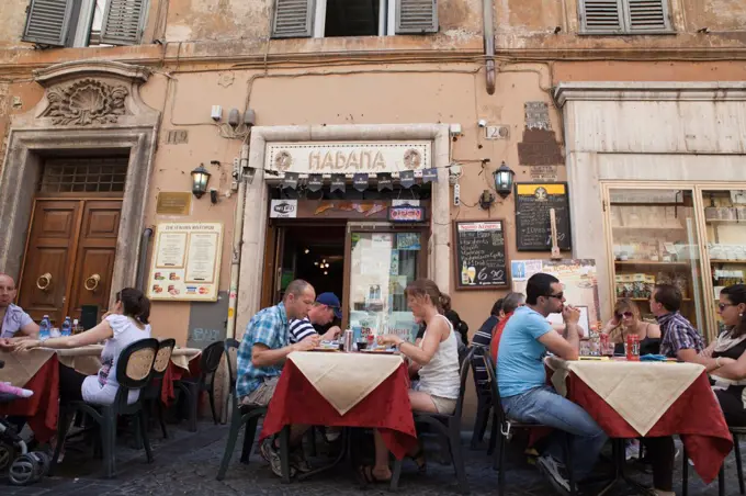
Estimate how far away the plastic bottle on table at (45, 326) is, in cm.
468.0
